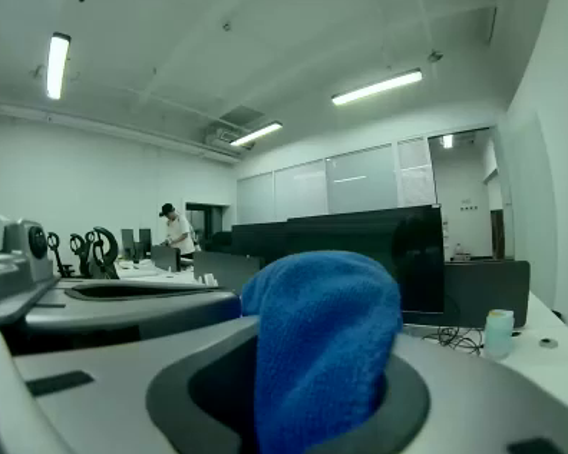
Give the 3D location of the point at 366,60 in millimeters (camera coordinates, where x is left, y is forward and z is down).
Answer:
(-1198, 2534, -2451)

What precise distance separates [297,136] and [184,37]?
251.3 cm

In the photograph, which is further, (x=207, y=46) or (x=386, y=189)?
(x=386, y=189)

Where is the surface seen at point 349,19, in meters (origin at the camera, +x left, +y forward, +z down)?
(-0.752, 1.859, -2.483)

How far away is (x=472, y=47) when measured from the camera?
184.4 centimetres

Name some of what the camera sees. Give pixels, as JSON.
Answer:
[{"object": "cap", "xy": [168, 209]}]

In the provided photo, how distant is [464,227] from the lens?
259.2cm

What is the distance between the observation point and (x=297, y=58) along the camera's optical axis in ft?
8.316

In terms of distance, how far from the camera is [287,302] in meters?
0.096

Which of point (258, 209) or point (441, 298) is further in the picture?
point (258, 209)

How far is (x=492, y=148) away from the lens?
2.067 metres

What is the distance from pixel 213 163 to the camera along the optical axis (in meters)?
4.727

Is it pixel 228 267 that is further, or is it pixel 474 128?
pixel 474 128

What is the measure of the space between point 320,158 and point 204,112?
2.396 metres

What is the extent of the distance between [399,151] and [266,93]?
7.999ft

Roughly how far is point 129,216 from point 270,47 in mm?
3587

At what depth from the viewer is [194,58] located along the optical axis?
7.794ft

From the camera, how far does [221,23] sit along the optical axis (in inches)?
74.01
